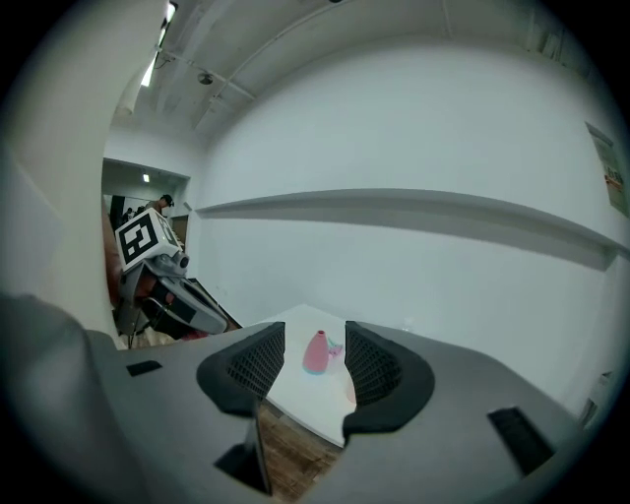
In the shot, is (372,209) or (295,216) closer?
(372,209)

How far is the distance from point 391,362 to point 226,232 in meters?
2.155

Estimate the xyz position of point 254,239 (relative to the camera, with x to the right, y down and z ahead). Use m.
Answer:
(-0.592, -0.124, 1.448)

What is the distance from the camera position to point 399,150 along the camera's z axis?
0.590 meters

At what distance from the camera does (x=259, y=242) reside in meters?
1.395

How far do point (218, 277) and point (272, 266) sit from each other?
4.144 feet

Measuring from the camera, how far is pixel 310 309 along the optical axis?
36.22 inches

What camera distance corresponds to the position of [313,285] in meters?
1.025

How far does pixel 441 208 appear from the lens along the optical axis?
60.8 centimetres

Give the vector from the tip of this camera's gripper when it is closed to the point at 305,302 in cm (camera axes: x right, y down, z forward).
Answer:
(-4.7, 31.9, 94.9)

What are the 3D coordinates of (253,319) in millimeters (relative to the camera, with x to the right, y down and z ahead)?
(-622, 707, 1423)

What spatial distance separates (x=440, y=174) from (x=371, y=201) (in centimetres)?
39.5

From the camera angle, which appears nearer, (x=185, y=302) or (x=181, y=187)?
(x=185, y=302)

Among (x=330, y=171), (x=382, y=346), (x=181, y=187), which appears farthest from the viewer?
(x=181, y=187)

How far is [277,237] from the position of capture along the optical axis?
125.3cm

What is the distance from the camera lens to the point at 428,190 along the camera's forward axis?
0.527 m

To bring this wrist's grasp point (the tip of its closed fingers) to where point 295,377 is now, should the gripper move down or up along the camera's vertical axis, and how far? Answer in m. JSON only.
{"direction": "down", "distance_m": 0.350}

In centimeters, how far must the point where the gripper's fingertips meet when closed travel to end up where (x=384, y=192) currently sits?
77.1

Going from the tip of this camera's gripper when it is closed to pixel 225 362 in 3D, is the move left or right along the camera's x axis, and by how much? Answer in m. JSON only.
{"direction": "left", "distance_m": 0.030}

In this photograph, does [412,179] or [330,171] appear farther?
[330,171]

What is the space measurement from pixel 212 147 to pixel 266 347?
11.882ft

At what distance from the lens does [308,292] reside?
3.432 feet

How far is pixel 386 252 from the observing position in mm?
768

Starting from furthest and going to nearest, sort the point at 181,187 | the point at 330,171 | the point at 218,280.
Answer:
the point at 181,187 > the point at 218,280 > the point at 330,171

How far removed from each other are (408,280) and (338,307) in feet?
1.474

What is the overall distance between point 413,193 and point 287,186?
2.553ft

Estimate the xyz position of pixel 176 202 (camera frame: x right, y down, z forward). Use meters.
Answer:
(-3.673, -1.340, 3.082)
